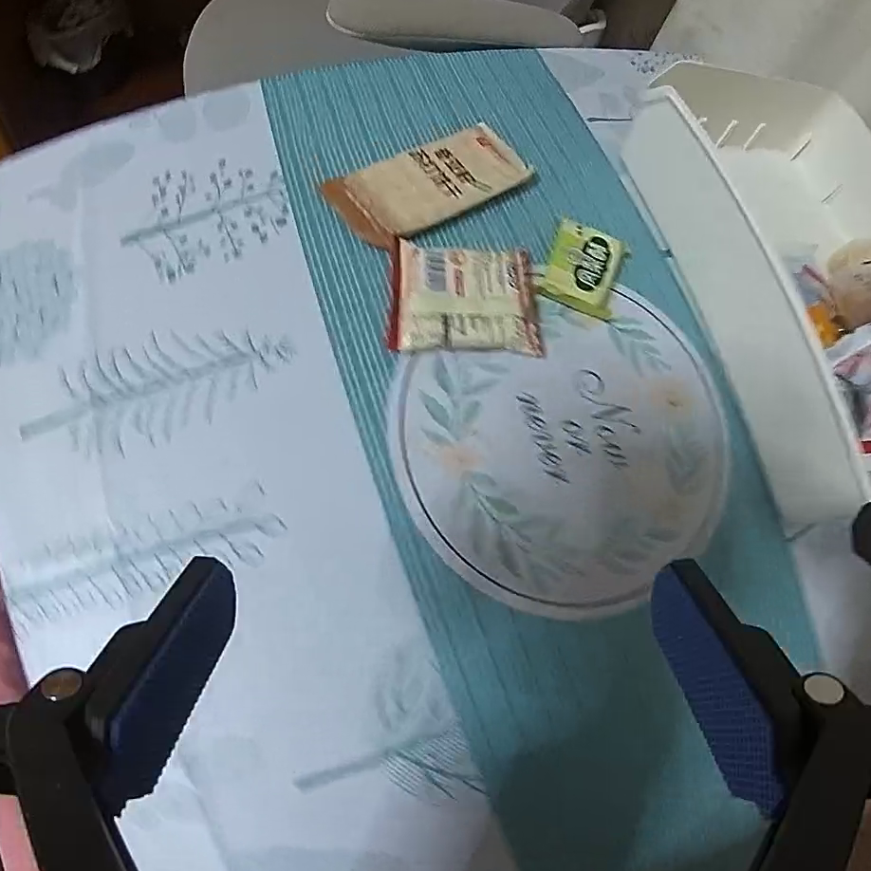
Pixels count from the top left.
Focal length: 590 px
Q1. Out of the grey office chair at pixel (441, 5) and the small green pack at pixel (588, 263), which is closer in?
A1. the small green pack

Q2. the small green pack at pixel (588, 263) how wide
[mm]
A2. about 43 mm

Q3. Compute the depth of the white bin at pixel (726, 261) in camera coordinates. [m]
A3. about 0.309 m

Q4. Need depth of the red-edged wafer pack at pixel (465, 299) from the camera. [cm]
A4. about 31.0 cm

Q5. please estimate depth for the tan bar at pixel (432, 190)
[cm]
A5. about 33.0 cm

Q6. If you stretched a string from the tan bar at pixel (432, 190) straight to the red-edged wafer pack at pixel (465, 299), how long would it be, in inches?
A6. about 3.0 in

